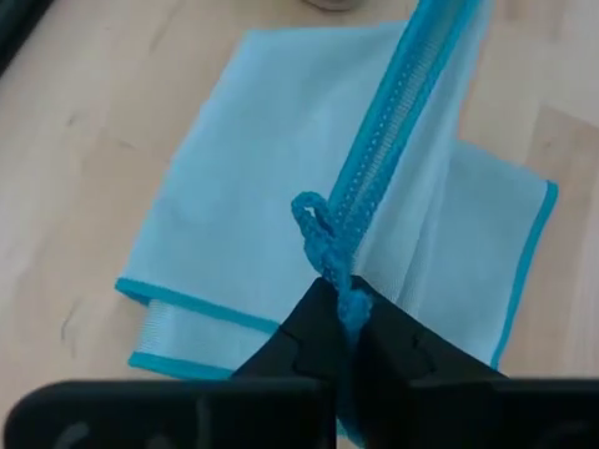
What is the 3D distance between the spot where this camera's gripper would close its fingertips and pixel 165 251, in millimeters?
116

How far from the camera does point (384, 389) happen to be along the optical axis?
0.07 meters

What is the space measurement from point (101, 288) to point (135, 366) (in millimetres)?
42

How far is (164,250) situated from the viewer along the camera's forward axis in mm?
196

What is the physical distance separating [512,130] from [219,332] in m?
0.21

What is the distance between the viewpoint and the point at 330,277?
0.10 meters

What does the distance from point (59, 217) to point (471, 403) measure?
0.21m

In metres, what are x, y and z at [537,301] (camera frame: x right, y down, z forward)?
(0.136, 0.044, 0.228)

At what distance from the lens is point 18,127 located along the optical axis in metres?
0.21

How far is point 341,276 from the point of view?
99 mm

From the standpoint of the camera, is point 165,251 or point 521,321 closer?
point 165,251

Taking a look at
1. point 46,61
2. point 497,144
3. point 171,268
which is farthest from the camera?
point 497,144

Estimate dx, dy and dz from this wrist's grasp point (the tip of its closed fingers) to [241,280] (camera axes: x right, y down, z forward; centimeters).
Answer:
(-3.9, 0.7, 8.9)

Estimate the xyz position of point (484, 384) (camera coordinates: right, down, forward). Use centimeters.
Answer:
(1.8, 1.5, 3.8)

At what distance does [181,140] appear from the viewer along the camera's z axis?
0.720 ft

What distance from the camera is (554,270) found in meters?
0.23

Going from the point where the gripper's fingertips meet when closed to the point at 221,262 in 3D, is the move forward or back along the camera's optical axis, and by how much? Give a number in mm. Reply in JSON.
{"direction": "forward", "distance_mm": 90}

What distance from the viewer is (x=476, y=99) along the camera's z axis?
0.816ft

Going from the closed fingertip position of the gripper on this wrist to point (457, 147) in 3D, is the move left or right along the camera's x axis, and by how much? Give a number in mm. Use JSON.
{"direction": "right", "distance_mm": 83}

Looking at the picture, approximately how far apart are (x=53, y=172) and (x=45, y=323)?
0.08 m

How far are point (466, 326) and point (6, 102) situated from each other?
0.27m

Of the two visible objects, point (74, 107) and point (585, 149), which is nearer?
point (74, 107)

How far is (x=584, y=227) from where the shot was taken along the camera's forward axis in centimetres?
24.1

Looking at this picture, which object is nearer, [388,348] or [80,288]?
[388,348]

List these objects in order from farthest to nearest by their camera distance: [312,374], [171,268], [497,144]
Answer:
1. [497,144]
2. [171,268]
3. [312,374]

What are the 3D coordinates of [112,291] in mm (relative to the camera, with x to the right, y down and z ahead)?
(-93, 33, 200)

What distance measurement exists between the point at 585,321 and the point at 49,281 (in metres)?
0.29
